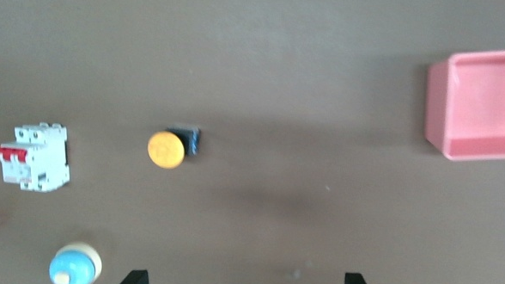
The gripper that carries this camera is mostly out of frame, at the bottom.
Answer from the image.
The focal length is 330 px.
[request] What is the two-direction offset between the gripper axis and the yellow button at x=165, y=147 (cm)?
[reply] The sideways and vertical offset from the gripper's axis to the yellow button at x=165, y=147 is 10.1 centimetres left and 5.0 centimetres up.
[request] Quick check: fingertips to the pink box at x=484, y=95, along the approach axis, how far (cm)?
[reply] Depth-wise, along the approach, the pink box at x=484, y=95 lies in front of the fingers by 25.0 centimetres.
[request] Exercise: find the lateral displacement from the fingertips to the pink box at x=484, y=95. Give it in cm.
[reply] The horizontal offset in the image from the tool tip to the pink box at x=484, y=95 is 27.3 centimetres right.
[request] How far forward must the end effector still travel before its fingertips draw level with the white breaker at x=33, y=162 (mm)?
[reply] To be level with the white breaker at x=33, y=162, the gripper must still advance 229 millimetres.
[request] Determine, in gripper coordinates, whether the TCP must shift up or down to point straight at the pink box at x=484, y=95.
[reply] In gripper coordinates, pointing straight at the pink box at x=484, y=95 requires the gripper to move up.
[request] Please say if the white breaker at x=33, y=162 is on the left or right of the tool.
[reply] For alignment with the white breaker at x=33, y=162, the direction of travel is left.
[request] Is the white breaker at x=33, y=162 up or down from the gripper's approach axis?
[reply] To aim directly at the white breaker at x=33, y=162, the end effector must shift, in its own frame, up.
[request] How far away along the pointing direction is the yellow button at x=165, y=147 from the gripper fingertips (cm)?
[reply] In the gripper's forward direction, the gap from the tips to the yellow button at x=165, y=147 measures 19.8 centimetres.
